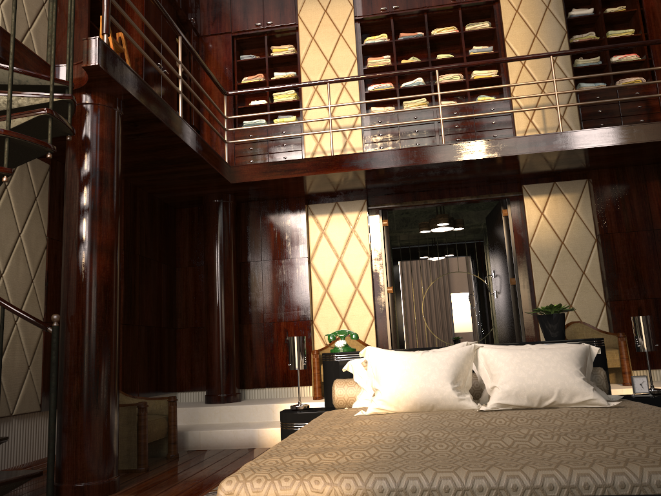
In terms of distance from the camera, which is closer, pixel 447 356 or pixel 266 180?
pixel 447 356

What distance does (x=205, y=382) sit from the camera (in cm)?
550

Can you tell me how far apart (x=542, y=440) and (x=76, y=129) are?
288cm

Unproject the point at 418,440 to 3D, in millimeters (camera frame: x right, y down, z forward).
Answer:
(263, 576, 1711)

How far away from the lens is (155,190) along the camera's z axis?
520 centimetres

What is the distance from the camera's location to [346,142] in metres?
5.82

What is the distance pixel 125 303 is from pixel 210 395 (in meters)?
1.14

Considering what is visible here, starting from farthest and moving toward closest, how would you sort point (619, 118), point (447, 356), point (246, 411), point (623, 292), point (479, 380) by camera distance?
point (619, 118) → point (623, 292) → point (246, 411) → point (479, 380) → point (447, 356)

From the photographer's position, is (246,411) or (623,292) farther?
(623,292)

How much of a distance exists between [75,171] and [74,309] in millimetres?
768

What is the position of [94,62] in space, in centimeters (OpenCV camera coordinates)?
(-124, -97, 300)

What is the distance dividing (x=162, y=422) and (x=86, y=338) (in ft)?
3.92

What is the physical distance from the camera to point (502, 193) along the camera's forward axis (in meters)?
5.60

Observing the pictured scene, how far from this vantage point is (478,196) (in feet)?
18.5

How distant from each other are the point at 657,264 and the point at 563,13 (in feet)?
8.62

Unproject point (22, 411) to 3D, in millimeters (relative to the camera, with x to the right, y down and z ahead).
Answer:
(-2010, 1067, 3732)

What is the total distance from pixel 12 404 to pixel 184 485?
1.38 metres

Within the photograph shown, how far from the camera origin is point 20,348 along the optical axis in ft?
12.4

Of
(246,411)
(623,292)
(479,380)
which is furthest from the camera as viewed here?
(623,292)

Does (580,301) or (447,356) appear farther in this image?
(580,301)

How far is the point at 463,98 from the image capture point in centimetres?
609

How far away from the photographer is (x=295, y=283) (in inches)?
218

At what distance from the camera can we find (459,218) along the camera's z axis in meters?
7.11
